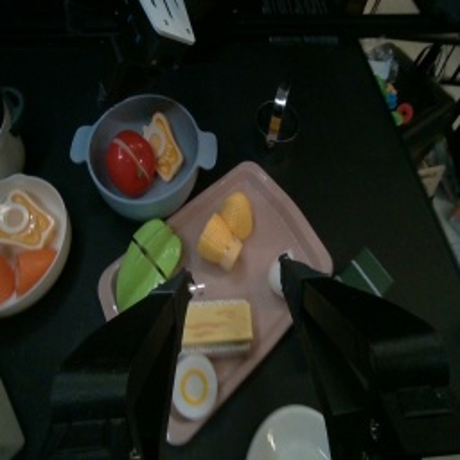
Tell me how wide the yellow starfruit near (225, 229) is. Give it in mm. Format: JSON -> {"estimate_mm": 43}
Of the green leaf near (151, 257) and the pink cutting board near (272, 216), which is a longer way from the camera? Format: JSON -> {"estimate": "pink cutting board"}
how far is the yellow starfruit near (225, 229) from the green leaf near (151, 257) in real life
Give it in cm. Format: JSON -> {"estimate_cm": 8.3}
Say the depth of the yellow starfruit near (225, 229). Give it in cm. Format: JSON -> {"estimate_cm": 31.5}
